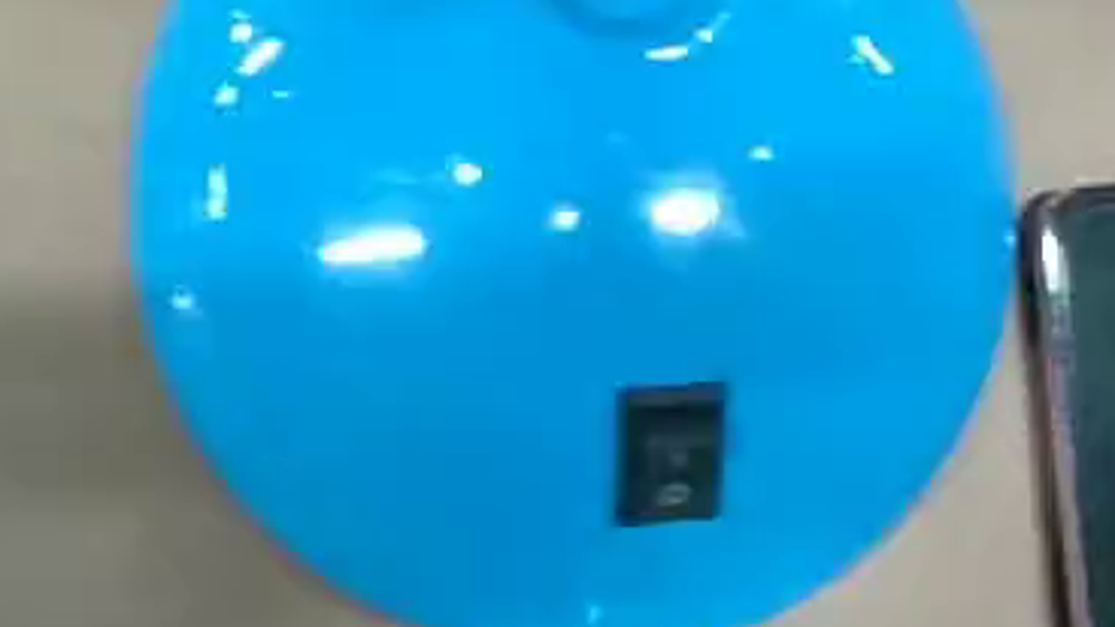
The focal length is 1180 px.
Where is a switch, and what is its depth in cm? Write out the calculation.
Location: (668, 455)
Edge pixels: (620, 452), (723, 456)
Span in pixels = √((723 - 620)² + (456 - 452)²) = 103 px
Real span ≈ 1.4 cm
Depth = focal length × real span / span in pixels = 1180 × 1.4 / 103 = 16.0 cm
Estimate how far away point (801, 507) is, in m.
0.185
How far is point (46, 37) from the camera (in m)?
0.173
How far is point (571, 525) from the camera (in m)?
0.177
